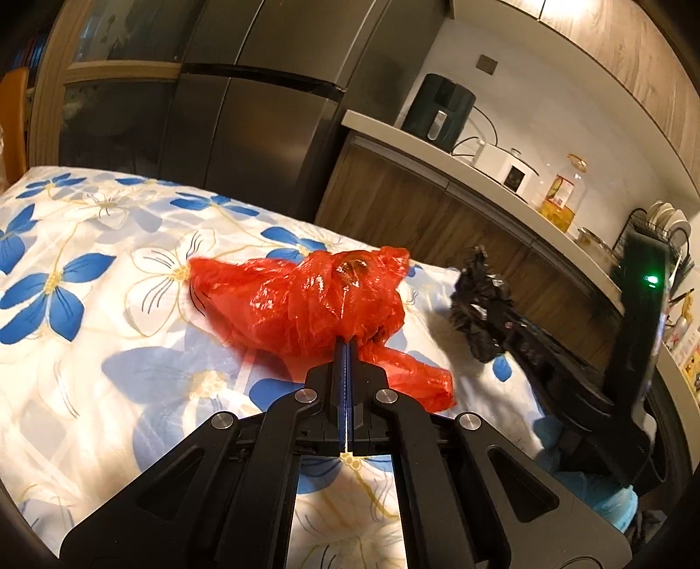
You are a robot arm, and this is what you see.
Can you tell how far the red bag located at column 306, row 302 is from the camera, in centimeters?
12.5 cm

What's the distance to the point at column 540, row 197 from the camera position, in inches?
37.8 in

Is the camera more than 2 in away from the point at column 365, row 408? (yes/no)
yes

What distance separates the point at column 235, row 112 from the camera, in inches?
24.7 in

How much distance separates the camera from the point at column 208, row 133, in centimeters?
69.0 cm

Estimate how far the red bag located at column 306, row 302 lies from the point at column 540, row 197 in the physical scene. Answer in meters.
1.304 m

